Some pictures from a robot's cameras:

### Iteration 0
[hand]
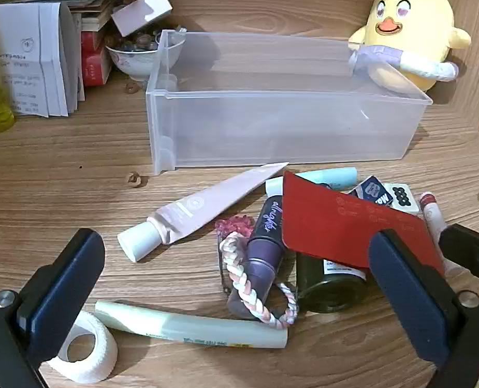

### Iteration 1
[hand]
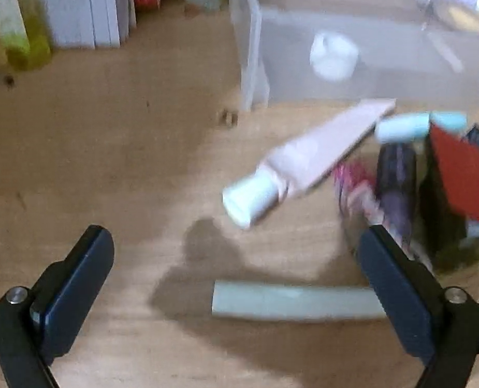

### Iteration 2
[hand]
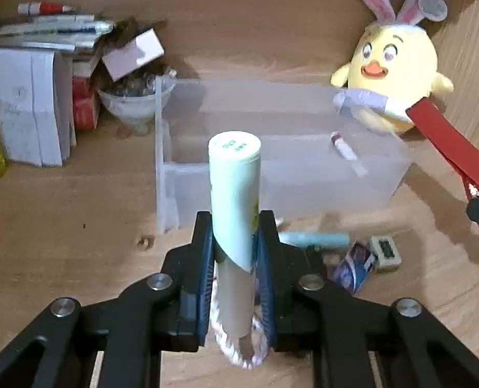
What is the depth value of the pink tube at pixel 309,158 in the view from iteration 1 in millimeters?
183 millimetres
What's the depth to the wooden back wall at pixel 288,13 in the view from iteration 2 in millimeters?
425 millimetres
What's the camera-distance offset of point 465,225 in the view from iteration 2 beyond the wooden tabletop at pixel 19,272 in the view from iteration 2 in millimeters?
121 millimetres
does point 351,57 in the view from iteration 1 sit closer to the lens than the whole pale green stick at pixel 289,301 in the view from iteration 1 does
no
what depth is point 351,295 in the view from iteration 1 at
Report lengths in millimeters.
140 millimetres
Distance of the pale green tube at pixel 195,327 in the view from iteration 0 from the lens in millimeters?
161 millimetres
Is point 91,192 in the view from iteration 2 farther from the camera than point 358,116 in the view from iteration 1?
yes
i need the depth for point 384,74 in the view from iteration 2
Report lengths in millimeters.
401 millimetres
